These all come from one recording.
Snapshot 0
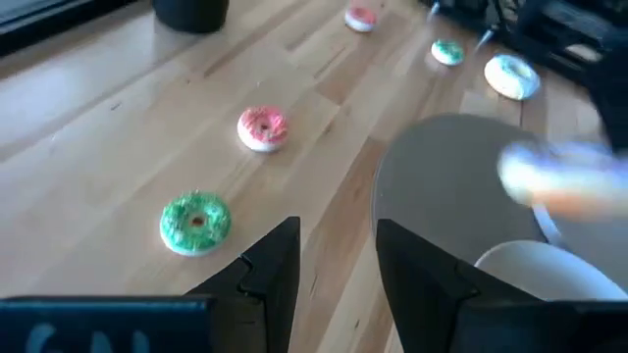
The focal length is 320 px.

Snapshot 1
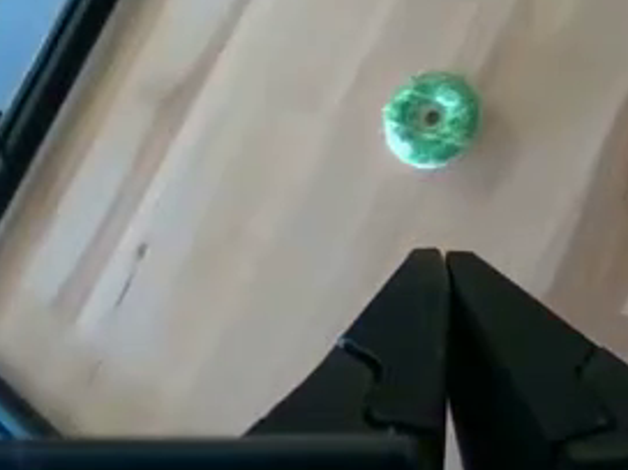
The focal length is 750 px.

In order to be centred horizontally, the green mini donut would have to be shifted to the left.
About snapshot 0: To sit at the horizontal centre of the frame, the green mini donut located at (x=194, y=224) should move right.
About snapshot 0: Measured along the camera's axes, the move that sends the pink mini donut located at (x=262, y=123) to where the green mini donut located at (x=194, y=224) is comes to 3.7 cm left, 8.4 cm down and 6.7 cm back.
